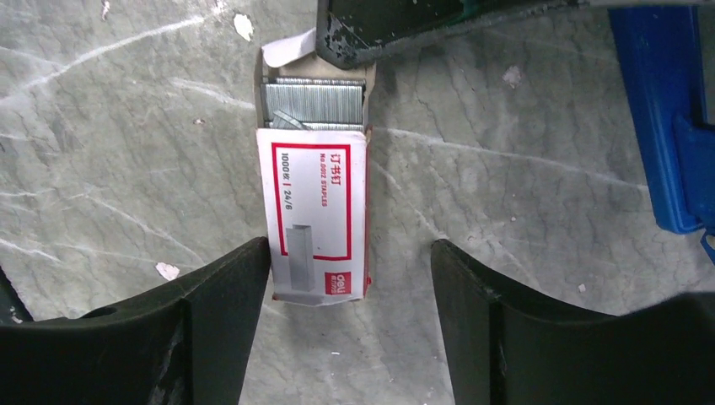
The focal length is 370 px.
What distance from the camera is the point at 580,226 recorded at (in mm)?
149

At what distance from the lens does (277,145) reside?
0.122m

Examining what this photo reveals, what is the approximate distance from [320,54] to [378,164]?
4.5cm

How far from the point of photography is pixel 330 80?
0.395 ft

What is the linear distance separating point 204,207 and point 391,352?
4.22 inches

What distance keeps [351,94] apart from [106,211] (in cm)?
11.2

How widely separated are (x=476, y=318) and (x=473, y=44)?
0.091 m

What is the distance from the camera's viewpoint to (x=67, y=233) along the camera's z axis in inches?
6.04

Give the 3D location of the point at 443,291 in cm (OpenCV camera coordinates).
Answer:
(2.7, 3.1, 12.5)

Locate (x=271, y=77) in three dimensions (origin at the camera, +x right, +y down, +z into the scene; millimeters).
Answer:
(-31, -41, 121)

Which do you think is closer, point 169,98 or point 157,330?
point 157,330

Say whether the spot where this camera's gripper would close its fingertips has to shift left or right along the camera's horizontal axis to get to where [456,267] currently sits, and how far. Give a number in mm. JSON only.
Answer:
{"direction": "right", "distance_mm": 33}

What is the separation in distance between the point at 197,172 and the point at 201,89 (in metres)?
0.032

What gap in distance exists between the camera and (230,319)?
0.106m

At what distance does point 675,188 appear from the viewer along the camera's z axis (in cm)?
13.3

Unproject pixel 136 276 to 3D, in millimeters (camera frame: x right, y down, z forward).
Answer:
(-101, 33, 161)

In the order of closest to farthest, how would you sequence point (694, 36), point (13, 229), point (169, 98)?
1. point (694, 36)
2. point (169, 98)
3. point (13, 229)

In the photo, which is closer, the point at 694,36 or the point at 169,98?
the point at 694,36

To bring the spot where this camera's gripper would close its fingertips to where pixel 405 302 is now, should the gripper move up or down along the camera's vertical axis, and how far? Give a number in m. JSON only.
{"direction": "down", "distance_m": 0.027}

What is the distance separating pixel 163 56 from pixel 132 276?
9.6 centimetres

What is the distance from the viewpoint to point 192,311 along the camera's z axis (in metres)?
0.083

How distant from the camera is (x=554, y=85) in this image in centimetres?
12.9

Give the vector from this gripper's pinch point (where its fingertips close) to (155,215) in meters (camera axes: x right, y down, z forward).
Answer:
(-0.080, -0.013, 0.001)

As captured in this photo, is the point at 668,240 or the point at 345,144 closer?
the point at 345,144

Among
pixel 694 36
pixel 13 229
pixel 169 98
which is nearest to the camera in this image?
pixel 694 36

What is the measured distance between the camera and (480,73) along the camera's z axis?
12.8 cm

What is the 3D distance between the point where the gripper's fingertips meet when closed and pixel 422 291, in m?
0.040
